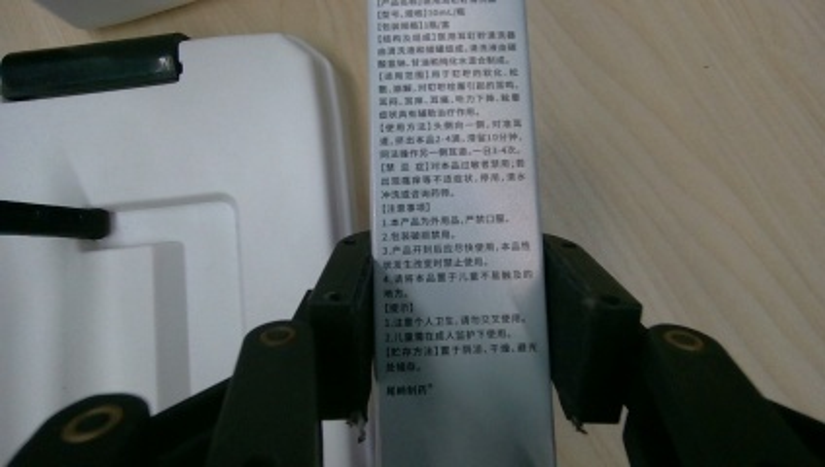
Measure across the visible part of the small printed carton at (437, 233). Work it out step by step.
Actual size: about 3.4 cm
Edges: (372, 234), (540, 232)
Size in pixels = sqrt((540 - 372)^2 + (234 - 232)^2) = 168 px
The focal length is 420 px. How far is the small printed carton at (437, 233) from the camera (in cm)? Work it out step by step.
Distance from the camera = focal length * actual size / size in pixels = 420 * 3.4 / 168 = 8.5 cm
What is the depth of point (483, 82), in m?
0.089
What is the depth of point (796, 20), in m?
0.180
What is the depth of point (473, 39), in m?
0.090
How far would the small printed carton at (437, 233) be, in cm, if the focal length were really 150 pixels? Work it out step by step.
Distance from the camera = focal length * actual size / size in pixels = 150 * 3.4 / 168 = 3.0 cm
